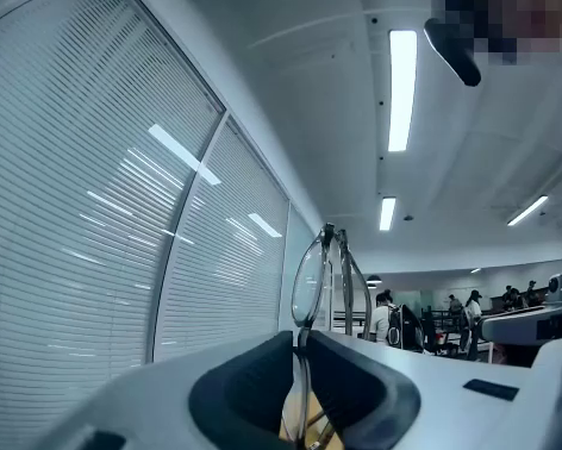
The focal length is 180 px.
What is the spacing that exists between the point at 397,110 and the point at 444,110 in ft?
4.06

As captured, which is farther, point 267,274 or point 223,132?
point 267,274

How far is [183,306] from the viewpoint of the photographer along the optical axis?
69.5 cm

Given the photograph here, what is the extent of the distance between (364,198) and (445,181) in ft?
5.44

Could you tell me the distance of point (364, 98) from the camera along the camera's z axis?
1.76 metres

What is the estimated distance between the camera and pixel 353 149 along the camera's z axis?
244.6 cm

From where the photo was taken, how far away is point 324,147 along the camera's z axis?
8.135 ft

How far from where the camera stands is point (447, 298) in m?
3.70

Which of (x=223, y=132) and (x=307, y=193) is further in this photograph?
(x=307, y=193)

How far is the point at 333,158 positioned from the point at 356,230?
2.38m

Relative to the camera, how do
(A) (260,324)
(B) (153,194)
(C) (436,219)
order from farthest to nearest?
(C) (436,219) → (A) (260,324) → (B) (153,194)

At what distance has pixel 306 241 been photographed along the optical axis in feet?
7.82

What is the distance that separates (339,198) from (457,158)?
226.2cm

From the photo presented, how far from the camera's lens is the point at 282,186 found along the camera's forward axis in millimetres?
1753

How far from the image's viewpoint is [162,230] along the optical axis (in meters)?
0.66

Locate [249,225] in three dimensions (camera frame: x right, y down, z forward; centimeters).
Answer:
(-21.7, 0.3, 123.4)

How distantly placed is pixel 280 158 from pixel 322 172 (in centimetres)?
141.9

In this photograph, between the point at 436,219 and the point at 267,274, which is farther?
the point at 436,219

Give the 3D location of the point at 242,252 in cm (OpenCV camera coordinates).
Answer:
(-25.0, 17.8, 113.8)

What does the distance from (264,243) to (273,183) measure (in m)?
0.57

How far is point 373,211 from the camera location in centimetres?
366.4

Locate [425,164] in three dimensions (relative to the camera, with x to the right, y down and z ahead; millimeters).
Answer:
(2430, -1095, 2469)

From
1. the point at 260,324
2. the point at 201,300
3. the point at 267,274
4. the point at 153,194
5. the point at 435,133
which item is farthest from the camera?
the point at 435,133
